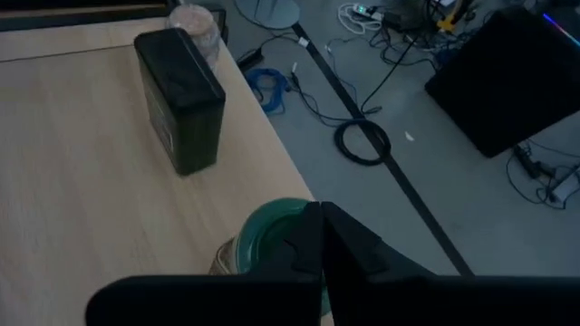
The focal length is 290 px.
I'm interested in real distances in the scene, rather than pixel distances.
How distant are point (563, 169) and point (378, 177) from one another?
1423 mm

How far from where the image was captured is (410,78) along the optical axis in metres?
1.879

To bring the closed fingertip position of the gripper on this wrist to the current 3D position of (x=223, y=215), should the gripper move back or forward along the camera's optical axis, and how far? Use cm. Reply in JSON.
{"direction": "forward", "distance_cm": 10.4}

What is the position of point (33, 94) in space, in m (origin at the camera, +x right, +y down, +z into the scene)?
(-0.186, -0.050, 0.210)

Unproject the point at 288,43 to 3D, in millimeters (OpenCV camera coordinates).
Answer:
(-23, -697, 1690)

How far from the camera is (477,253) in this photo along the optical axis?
4.661 ft

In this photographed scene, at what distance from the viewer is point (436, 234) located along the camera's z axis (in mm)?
1391

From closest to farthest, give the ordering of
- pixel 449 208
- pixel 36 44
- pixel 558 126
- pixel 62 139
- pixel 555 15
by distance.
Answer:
pixel 62 139, pixel 36 44, pixel 449 208, pixel 555 15, pixel 558 126

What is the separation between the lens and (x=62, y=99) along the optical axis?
0.215 meters

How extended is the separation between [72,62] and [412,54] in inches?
84.41

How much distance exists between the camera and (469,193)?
158.0 cm

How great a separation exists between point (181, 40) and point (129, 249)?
133 mm

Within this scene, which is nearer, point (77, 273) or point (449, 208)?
point (77, 273)

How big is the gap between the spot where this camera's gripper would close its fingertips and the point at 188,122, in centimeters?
9.4

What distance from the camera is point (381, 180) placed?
144.1cm

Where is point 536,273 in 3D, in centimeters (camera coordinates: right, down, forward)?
(122.5, 54.8, 146.7)

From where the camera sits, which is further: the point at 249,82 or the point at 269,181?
the point at 249,82

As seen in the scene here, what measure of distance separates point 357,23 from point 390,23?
0.259 metres

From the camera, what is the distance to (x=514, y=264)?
4.769ft

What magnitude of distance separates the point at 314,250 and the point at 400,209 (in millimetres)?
1435

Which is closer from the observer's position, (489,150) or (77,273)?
(77,273)

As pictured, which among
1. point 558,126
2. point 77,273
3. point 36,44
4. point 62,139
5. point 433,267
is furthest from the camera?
point 558,126

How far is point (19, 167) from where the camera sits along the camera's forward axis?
18.7cm

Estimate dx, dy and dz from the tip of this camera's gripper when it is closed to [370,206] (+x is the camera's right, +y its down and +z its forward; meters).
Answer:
(0.345, 0.171, 1.246)

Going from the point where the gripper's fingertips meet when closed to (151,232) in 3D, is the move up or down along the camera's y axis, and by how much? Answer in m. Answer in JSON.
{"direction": "down", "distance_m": 0.026}

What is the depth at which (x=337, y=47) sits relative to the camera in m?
1.799

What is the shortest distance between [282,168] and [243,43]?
1506mm
